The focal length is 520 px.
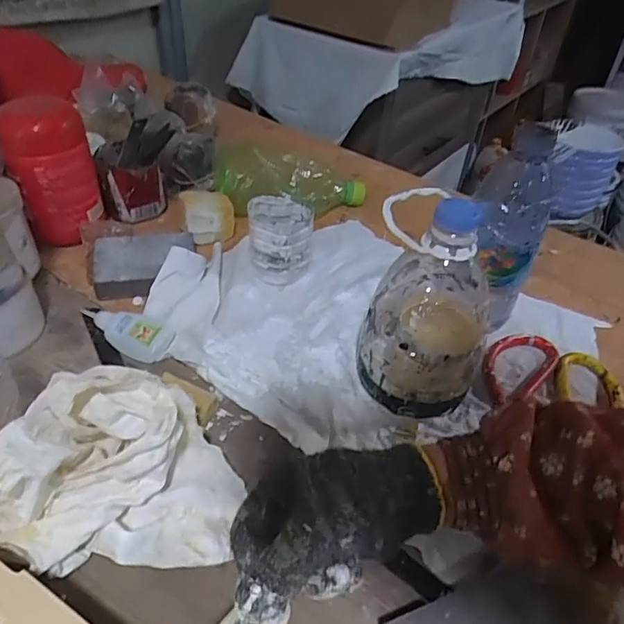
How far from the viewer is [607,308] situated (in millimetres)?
556

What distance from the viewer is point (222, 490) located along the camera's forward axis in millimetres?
370

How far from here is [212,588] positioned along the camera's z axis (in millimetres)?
328

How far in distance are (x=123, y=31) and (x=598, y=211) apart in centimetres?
137.9

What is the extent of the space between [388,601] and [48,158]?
1.600 feet

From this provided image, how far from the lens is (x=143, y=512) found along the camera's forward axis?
0.364m

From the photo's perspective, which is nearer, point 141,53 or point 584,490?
point 584,490

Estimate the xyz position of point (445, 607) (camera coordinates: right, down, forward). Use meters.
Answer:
(0.079, 0.174, 0.309)

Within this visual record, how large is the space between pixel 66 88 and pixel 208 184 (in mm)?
308

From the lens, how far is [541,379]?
0.465m

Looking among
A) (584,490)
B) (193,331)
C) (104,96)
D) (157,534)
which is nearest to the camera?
(584,490)

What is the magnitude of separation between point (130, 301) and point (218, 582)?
28.8 centimetres

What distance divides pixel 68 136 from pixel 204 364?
0.918 ft

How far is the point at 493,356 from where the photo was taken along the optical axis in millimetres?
485

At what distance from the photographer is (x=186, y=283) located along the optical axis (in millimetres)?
515

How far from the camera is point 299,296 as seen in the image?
21.19 inches

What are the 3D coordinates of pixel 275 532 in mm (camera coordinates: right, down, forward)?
(-20, 123, 292)

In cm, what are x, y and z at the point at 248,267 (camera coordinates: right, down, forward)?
(-6.7, -4.7, 55.5)

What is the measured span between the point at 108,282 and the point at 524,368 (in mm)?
403

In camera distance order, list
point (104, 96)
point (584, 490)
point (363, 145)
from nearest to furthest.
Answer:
point (584, 490) < point (104, 96) < point (363, 145)

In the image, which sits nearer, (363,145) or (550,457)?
(550,457)

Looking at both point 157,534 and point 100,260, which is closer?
point 157,534

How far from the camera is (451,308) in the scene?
1.440 ft
